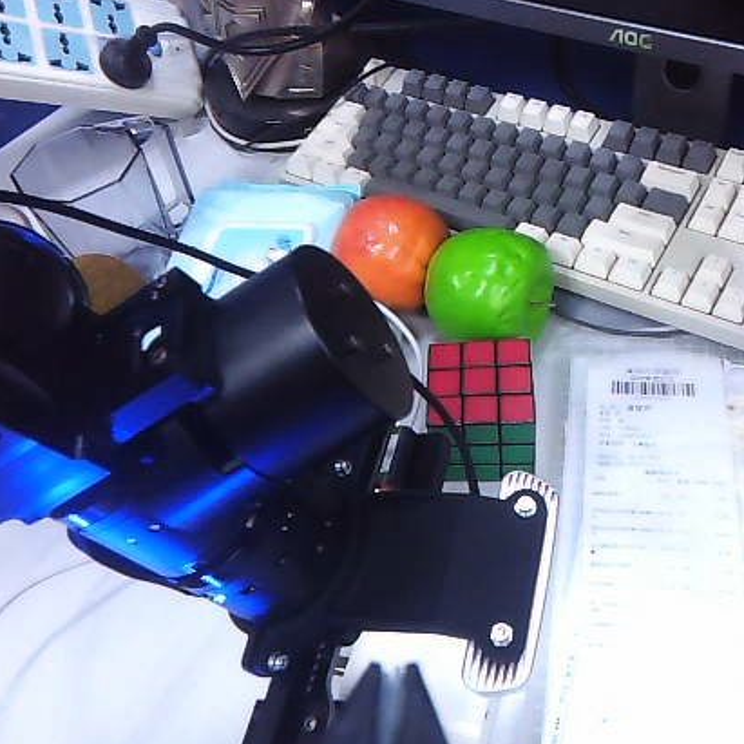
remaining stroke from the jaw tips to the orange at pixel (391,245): 40.4 cm.
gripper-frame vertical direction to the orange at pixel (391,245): Down.
